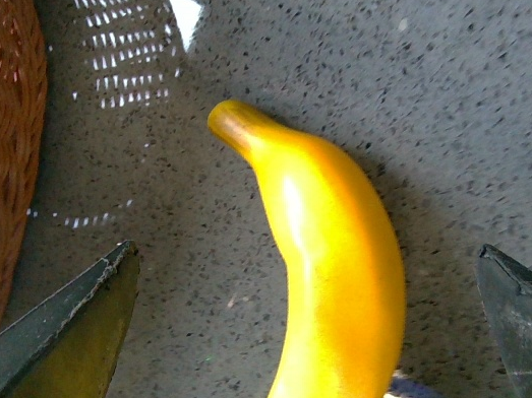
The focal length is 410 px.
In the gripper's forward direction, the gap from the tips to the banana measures 2 centimetres.
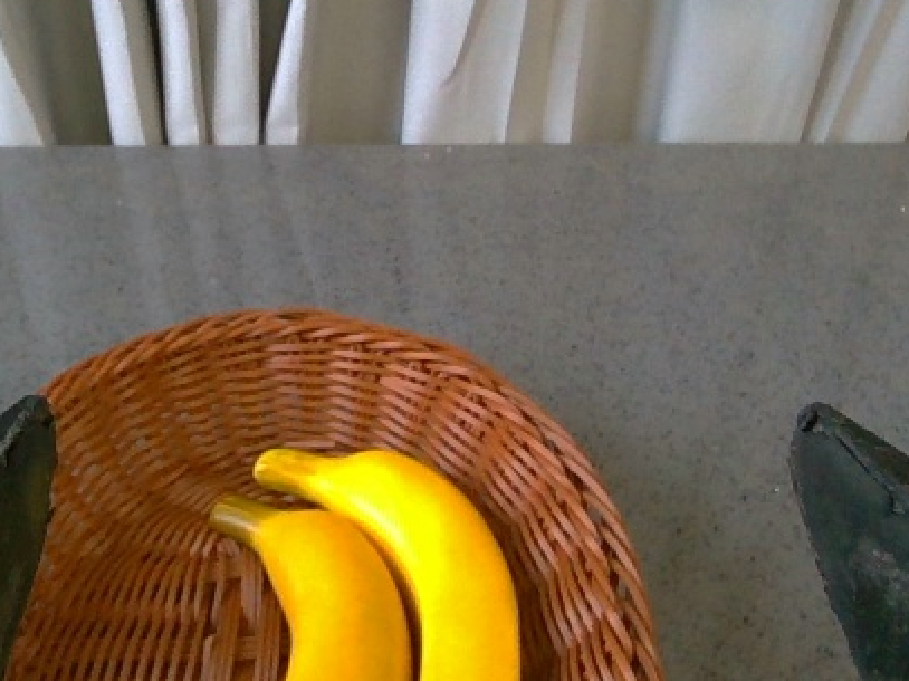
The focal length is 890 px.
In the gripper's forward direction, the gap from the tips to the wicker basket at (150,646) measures 12 centimetres.
